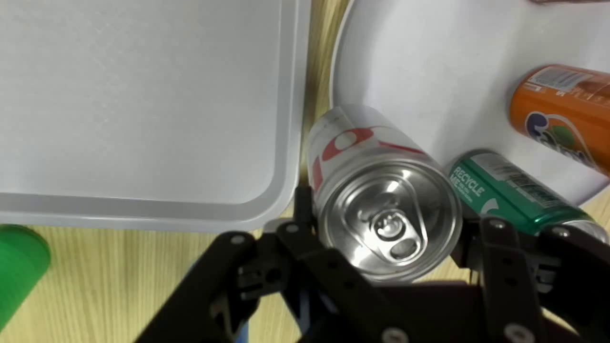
(1) Depth order question: does point (192, 317) come after point (96, 22) going away from the camera?
[a] Yes
[b] No
Solution: b
(2) Determine the distance from point (192, 317) to point (96, 22).
[a] 12.6 cm
[b] 83.5 cm
[c] 23.7 cm
[d] 44.5 cm
Solution: c
(3) Find the depth of point (347, 72).
[a] 25.2 cm
[b] 44.7 cm
Solution: a
